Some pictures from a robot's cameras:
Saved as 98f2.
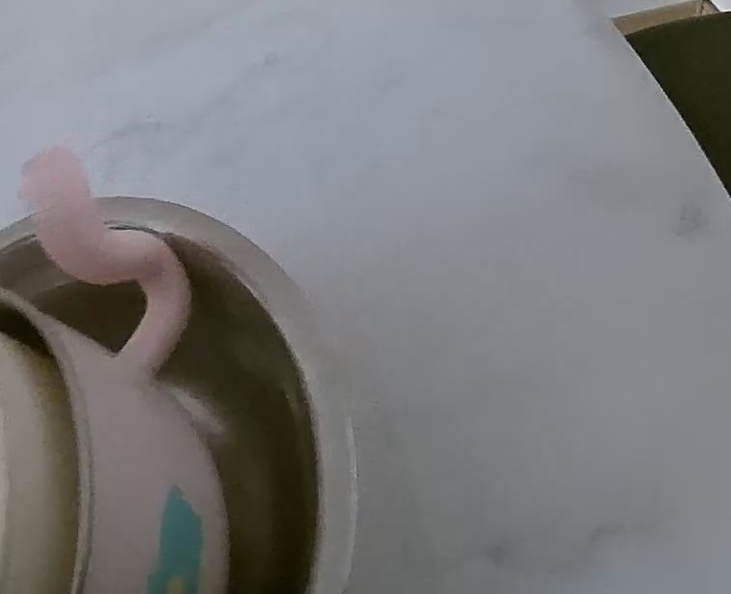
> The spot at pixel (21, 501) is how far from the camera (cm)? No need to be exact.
10
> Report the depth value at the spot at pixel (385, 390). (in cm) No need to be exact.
22
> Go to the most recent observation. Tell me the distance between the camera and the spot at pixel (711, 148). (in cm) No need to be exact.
60
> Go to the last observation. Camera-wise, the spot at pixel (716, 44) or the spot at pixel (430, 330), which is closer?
spot at pixel (430, 330)
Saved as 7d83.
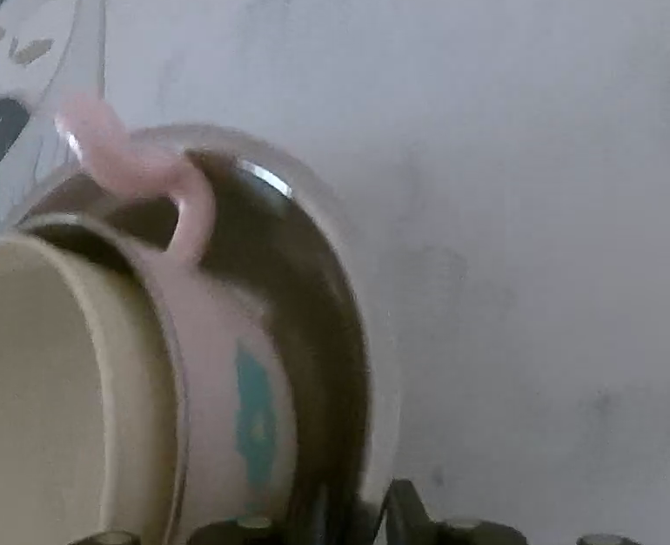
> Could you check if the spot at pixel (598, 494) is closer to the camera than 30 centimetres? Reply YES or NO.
YES.
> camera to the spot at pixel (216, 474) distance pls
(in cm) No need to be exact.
12
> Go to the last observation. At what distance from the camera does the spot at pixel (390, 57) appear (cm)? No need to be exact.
26
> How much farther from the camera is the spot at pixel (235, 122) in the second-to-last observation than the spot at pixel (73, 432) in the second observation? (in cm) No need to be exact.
14
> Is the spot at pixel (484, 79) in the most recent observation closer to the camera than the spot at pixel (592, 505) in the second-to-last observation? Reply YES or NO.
NO.
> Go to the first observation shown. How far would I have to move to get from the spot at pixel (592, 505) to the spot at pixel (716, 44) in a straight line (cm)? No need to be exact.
66
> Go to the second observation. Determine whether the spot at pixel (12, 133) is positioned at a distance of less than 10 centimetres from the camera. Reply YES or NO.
NO.
